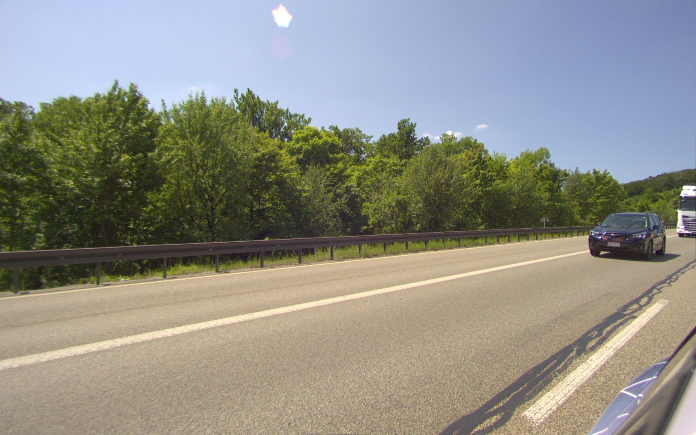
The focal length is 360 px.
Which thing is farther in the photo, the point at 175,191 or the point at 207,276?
the point at 175,191

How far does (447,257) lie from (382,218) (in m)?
12.3

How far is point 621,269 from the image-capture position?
991 centimetres

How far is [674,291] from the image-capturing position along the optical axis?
23.6ft

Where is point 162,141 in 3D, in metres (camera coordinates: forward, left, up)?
(16.52, 8.29, 3.15)

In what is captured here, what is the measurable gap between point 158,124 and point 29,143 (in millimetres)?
4189

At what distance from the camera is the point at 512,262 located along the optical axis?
11376 millimetres

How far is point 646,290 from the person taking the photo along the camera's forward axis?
731 cm

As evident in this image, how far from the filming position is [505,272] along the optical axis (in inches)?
364

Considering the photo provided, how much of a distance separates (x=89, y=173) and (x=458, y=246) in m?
14.9

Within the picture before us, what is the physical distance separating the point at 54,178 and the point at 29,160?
1.28 metres

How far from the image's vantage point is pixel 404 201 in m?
26.0

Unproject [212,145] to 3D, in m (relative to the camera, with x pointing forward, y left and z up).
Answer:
(14.38, 5.24, 2.62)

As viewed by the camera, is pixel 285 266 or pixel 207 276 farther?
pixel 285 266

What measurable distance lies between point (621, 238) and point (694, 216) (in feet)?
72.6

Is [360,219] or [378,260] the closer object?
[378,260]

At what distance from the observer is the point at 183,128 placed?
1454 cm

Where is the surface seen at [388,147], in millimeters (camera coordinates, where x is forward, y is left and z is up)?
(52559, -6530, 9293)

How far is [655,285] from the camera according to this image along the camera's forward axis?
310 inches

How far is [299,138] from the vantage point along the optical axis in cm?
2772

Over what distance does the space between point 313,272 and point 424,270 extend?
2.94m

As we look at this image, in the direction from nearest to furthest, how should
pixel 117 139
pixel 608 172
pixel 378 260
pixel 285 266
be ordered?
1. pixel 285 266
2. pixel 378 260
3. pixel 117 139
4. pixel 608 172

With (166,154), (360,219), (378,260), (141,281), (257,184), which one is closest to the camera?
(141,281)
